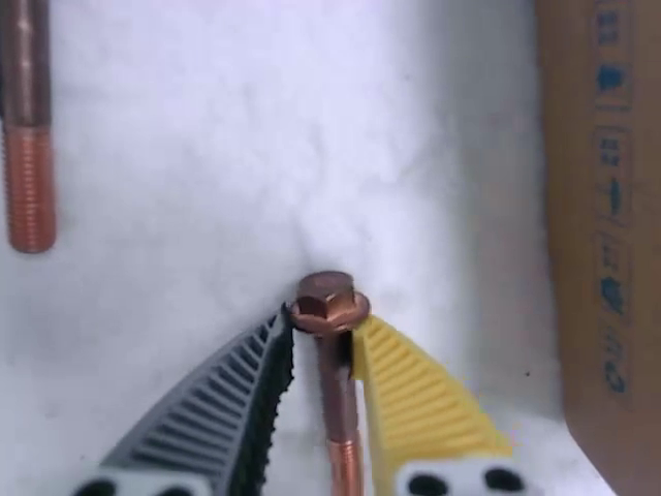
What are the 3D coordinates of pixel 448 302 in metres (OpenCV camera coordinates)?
(0.035, 0.015, 0.139)

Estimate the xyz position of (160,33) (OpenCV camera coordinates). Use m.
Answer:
(-0.043, -0.054, 0.117)

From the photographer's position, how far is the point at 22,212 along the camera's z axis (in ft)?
0.395

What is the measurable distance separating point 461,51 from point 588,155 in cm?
4.1

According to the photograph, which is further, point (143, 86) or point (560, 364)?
point (560, 364)

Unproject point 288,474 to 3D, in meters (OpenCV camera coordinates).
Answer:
(-0.014, 0.074, 0.154)

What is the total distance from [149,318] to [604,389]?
5.11 inches

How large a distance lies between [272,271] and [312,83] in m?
0.053

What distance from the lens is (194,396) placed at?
0.310 ft

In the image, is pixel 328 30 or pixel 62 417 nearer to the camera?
pixel 328 30

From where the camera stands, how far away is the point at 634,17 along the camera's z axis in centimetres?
9.5

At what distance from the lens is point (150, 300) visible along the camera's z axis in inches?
5.34

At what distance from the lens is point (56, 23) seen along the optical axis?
11.5 centimetres

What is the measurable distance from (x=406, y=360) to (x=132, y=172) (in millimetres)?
87

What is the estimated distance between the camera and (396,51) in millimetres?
120

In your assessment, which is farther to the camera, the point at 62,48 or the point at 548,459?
the point at 548,459

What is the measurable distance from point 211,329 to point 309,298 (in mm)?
41

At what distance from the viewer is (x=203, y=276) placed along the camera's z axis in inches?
5.29

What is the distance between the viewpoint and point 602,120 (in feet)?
0.357

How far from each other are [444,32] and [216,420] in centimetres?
10.6

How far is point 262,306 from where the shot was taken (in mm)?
138
